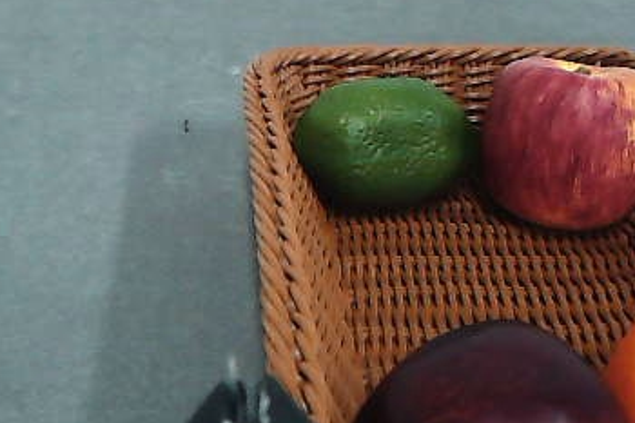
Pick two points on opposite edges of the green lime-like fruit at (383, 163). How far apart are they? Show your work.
Actual size ≈ 5.9 cm
Edges: (383, 77), (383, 211)
Size in pixels = 211 - 77 = 134 px
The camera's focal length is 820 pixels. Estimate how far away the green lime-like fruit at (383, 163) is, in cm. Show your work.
Depth = focal length · actual size / size in pixels = 820 · 5.9 / 134 = 36.1 cm
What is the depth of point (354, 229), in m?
0.362
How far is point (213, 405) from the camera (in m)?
0.115
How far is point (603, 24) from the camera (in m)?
0.633
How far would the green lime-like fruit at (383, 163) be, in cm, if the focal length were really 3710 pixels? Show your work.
Depth = focal length · actual size / size in pixels = 3710 · 5.9 / 134 = 163.4 cm
